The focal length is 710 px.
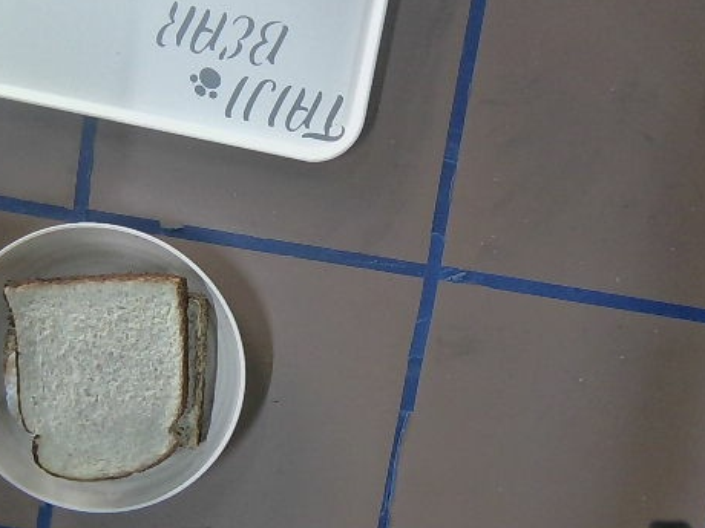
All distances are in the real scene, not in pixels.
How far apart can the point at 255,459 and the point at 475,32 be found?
13.00 inches

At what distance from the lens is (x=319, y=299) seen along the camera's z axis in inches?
19.39

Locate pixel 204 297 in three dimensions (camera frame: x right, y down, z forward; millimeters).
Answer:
(-99, 23, 479)

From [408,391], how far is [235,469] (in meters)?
0.136

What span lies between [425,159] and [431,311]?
4.08 inches

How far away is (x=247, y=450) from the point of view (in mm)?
506

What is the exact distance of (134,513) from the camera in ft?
1.684

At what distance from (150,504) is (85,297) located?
14.8cm

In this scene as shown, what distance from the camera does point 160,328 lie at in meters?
0.466

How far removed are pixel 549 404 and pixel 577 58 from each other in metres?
0.237

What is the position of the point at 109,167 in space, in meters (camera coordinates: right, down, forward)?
(-0.164, -0.065, 0.488)

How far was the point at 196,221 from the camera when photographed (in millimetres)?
490

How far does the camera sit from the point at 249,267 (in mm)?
492

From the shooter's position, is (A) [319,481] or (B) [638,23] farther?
(A) [319,481]

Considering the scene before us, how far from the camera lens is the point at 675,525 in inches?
5.46

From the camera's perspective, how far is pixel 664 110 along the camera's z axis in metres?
0.474

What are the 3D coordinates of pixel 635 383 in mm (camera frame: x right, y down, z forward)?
(199, 84, 493)

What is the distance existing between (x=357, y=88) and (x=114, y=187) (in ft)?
0.582

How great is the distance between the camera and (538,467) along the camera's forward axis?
19.73 inches
